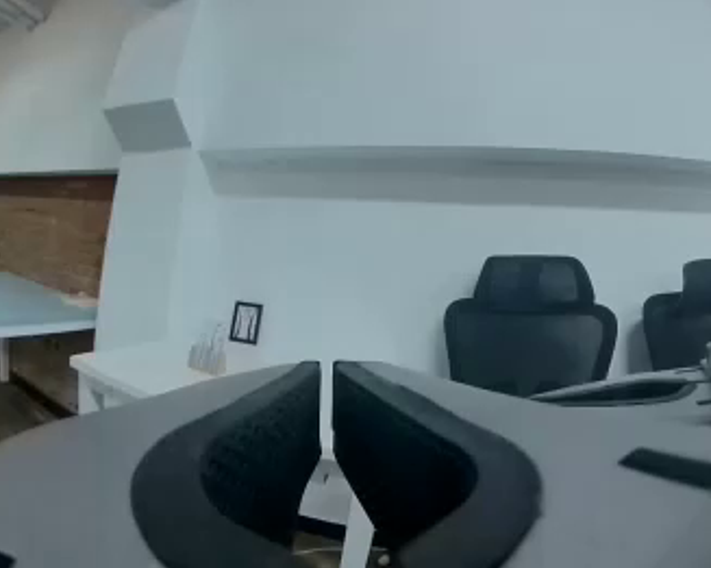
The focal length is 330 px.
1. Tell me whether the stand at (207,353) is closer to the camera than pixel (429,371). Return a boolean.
true
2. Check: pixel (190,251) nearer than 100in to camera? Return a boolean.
true
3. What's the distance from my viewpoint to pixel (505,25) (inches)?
approx. 34.4in
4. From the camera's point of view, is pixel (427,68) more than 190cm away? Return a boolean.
false
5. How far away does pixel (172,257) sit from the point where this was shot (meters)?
approx. 1.080m
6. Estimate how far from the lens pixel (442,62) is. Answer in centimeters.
approx. 92.0cm
